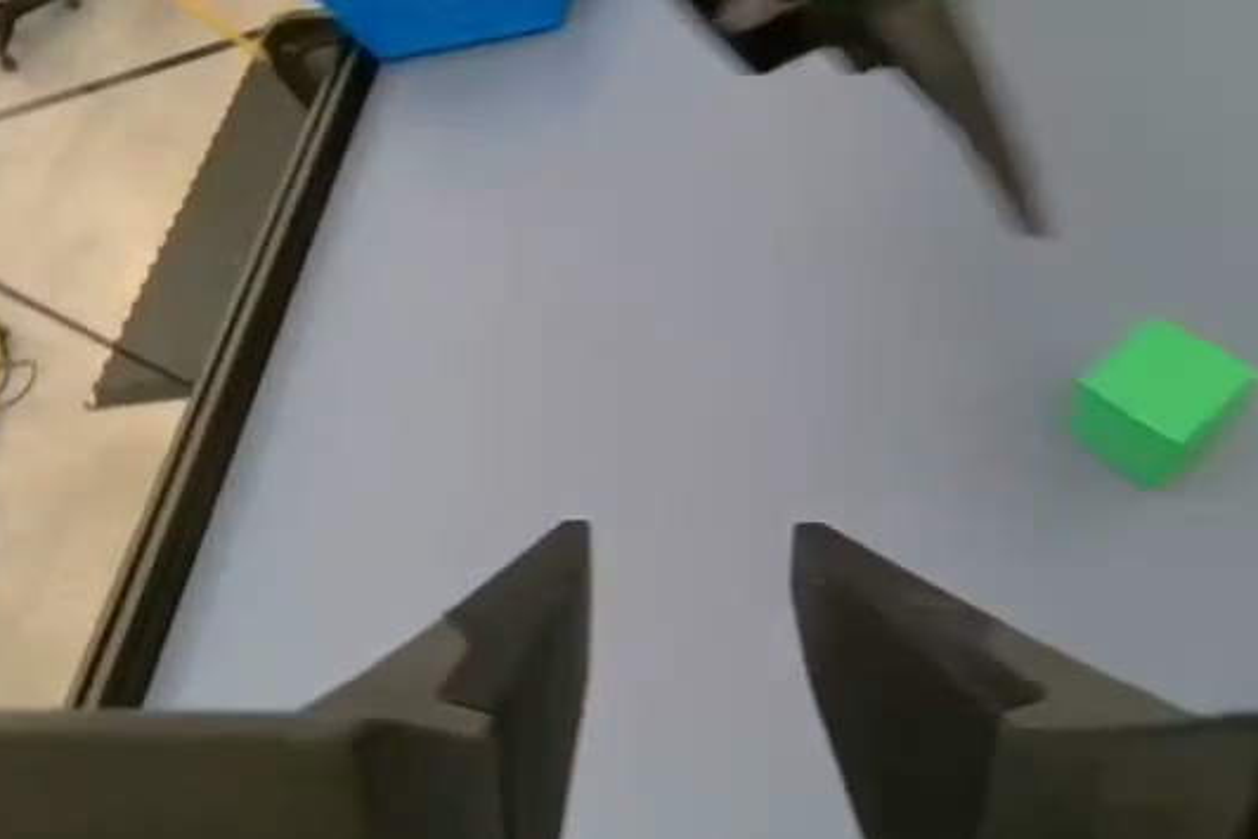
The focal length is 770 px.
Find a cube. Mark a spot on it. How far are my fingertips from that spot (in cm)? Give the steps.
Where the fingertips would meet: pixel (694, 566), depth: about 11.0 cm
Cube: pixel (1162, 405), depth: about 20.4 cm
Ahead = object depth - fingertip depth = 20.4 - 11.0 = 9.4 cm
Right of the fingertips: about 13.5 cm
Down from the fingertips: about -2.6 cm
Total distance = sqrt(ahead^2 + right^2 + down^2) = sqrt(9.4^2 + 13.5^2 + (-2.6)^2) = 16.7 cm
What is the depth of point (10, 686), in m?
1.55
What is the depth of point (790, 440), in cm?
26.5
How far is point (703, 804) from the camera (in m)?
0.22
